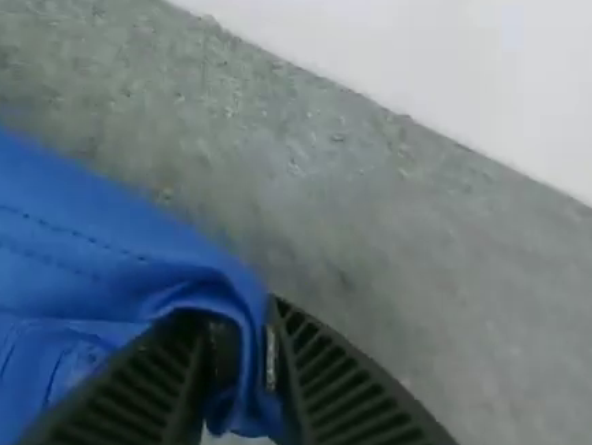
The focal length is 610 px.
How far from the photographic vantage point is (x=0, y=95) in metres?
0.32

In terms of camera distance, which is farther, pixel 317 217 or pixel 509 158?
pixel 509 158

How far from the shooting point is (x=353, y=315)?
0.36 meters

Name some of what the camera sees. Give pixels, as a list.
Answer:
- blue cloth (160, 249)

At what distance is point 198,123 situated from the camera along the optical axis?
362 mm

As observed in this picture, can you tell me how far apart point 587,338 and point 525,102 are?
6.47 inches

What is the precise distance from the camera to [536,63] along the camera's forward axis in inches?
14.83

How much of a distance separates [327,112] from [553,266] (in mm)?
191

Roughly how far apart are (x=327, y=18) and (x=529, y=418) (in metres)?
0.27

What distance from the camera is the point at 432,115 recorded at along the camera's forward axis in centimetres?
42.9

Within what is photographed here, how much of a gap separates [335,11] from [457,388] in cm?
23.7

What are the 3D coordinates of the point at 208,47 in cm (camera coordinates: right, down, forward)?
(-5.5, -11.0, 38.4)

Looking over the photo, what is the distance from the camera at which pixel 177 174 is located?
1.131 feet

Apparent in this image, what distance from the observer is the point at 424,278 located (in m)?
0.39

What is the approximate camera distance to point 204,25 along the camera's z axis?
38.9 cm

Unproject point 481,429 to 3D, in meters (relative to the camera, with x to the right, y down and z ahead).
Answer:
(0.108, 0.120, 0.364)

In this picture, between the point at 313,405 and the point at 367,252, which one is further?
the point at 367,252
